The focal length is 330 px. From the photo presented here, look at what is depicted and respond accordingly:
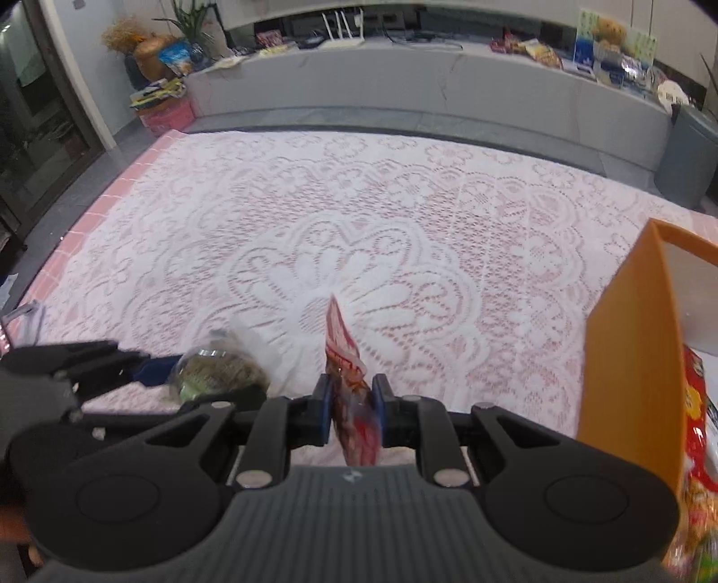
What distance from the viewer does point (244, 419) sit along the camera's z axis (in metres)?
0.088

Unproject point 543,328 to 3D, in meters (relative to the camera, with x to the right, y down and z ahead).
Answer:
(0.147, 0.019, 0.233)

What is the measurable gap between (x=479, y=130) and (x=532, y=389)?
4.210ft

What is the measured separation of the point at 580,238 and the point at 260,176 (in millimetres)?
380

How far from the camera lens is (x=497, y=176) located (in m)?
0.342

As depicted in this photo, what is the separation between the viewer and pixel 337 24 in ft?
3.809

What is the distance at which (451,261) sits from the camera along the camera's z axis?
0.281m

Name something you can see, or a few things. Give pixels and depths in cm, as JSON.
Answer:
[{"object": "box", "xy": [628, 359], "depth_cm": 14.2}, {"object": "red packet", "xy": [352, 404], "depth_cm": 13.2}, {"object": "sachet", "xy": [347, 380], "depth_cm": 13.7}]

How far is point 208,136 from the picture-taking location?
0.523 metres

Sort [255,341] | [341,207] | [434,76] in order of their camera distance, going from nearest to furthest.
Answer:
[255,341]
[341,207]
[434,76]

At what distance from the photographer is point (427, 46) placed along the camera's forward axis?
1.049 meters

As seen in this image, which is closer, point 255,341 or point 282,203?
point 255,341

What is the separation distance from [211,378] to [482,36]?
180.8cm

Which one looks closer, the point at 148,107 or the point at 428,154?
the point at 428,154

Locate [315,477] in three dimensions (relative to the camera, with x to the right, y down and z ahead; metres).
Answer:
(-0.007, 0.031, 0.054)

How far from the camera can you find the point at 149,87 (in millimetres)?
1422

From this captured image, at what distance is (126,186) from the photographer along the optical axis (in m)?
0.477

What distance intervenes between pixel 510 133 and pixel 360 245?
1.225 metres
